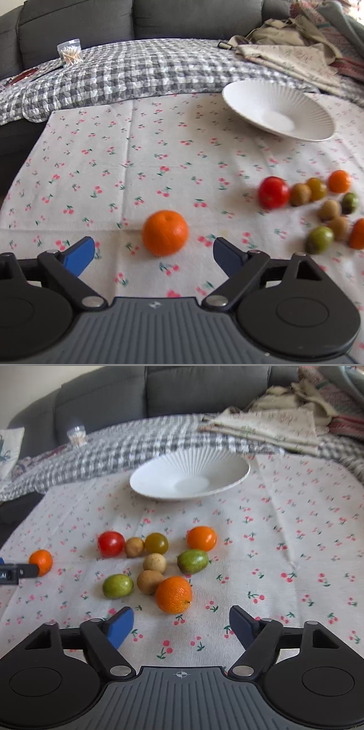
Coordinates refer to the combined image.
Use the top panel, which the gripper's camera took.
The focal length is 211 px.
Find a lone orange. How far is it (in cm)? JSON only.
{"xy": [165, 232], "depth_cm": 17.4}
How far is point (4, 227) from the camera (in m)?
0.227
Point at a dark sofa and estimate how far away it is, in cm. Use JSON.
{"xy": [72, 22], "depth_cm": 65.7}
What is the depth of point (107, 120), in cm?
36.9
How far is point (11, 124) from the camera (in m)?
0.423
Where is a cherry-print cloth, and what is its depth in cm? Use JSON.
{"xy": [128, 158], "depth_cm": 28.9}
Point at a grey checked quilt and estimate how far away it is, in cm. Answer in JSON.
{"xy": [128, 73], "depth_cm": 40.0}
